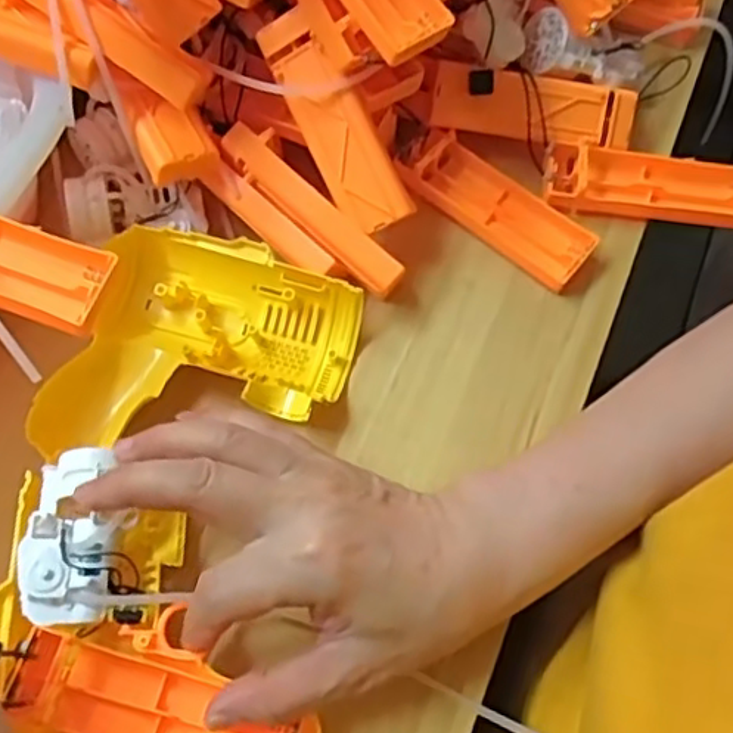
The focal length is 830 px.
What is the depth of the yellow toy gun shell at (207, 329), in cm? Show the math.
Edges: (34, 395), (358, 346)
Physical span ≈ 15.4 cm
Apparent span = √((358 - 34)² + (395 - 346)²) = 328 px
Distance from the camera = focal length × physical span / apparent span = 830 × 15.4 / 328 = 39.0 cm
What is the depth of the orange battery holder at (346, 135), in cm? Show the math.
Edges: (280, 16), (389, 228)
Physical span ≈ 11.3 cm
Apparent span = √((389 - 280)² + (228 - 16)²) = 238 px
Distance from the camera = focal length × physical span / apparent span = 830 × 11.3 / 238 = 39.4 cm
